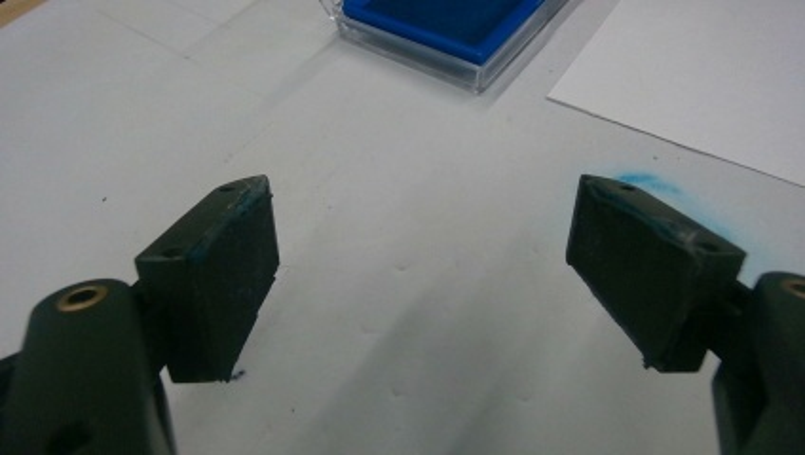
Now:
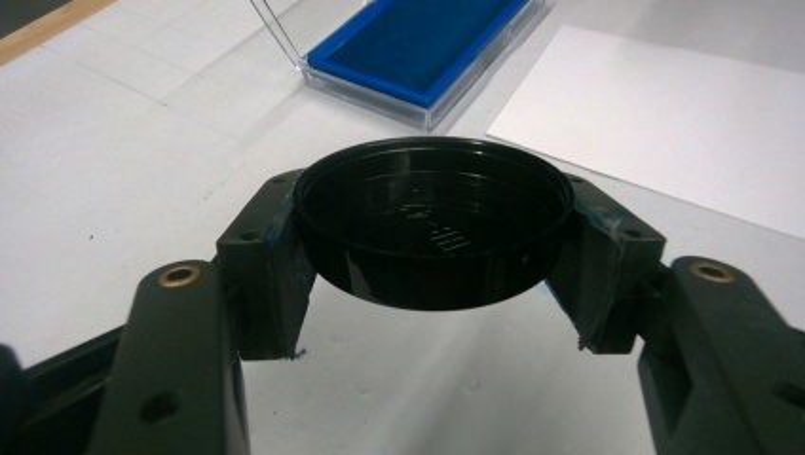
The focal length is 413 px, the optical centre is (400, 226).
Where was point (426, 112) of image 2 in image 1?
[478, 69]
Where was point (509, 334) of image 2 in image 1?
[572, 337]
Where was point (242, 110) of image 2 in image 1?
[269, 65]
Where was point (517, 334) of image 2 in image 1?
[581, 337]
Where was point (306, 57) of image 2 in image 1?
[342, 5]
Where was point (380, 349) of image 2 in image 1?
[417, 345]
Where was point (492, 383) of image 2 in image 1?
[550, 395]
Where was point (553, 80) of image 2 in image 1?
[629, 36]
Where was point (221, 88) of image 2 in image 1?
[247, 40]
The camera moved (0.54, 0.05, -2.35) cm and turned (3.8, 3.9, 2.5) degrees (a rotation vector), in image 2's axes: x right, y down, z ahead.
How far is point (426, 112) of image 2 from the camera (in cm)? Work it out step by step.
In image 1: (478, 69)
Lens distortion: small
Corrected for the turn = (478, 69) rotated by (-3.8, -3.9, -2.5) degrees = (442, 98)
Shift in x = 442 − 426 = 16 px
Pixels from centre = 442 − 400 = 42 px
Depth = (focal length × move right − pixels from centre × move ahead) / shift = (413 × 0.54 − 42 × (-2.35)) / 16 = (223.02 − (-98.7)) / 16 = 321.72 / 16 = 20.1 cm
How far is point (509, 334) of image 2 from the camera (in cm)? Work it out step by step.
In image 1: (572, 337)
Lens distortion: small
Corrected for the turn = (572, 337) rotated by (-3.8, -3.9, -2.5) degrees = (548, 357)
Shift in x = 548 − 509 = 39 px
Pixels from centre = 548 − 400 = 148 px
Depth = (focal length × move right − pixels from centre × move ahead) / shift = (413 × 0.54 − 148 × (-2.35)) / 39 = (223.02 − (-347.8)) / 39 = 570.82 / 39 = 14.6 cm
